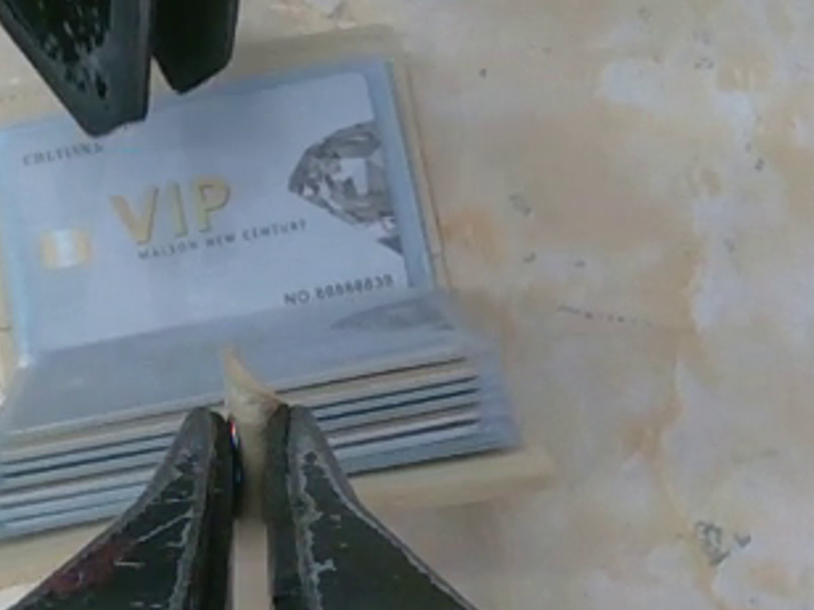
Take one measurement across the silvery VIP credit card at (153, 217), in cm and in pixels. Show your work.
Actual size ≈ 9.6 cm
Edges: (1, 246), (412, 168)
Size in the image = √((412 − 1)² + (246 − 168)²) = 418 px
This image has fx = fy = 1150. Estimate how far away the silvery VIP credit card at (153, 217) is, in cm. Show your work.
Depth = focal length × actual size / size in the image = 1150 × 9.6 / 418 = 26.4 cm
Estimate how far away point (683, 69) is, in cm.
27.8
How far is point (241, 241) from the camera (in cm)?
25.7
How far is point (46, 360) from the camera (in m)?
0.250
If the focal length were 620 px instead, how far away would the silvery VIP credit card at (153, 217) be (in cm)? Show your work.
Depth = focal length × actual size / size in the image = 620 × 9.6 / 418 = 14.2 cm
